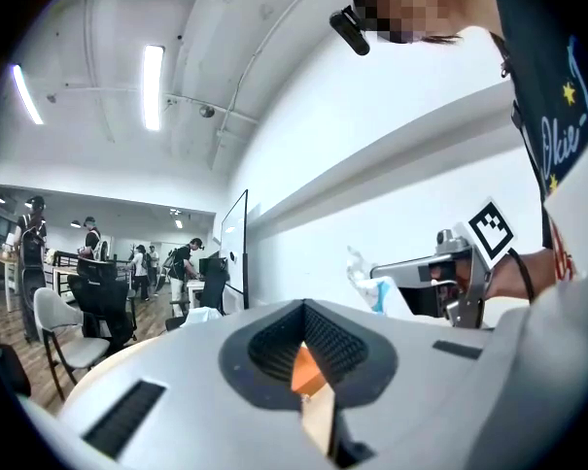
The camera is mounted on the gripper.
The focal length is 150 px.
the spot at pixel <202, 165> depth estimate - 2.8 metres
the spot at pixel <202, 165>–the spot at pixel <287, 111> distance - 2.7 metres
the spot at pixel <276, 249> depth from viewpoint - 1.3 metres
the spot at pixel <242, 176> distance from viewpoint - 2.0 metres
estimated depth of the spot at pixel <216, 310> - 1.3 metres
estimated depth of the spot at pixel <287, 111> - 1.1 metres
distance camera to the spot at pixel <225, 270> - 1.6 metres
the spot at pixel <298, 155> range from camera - 0.9 metres
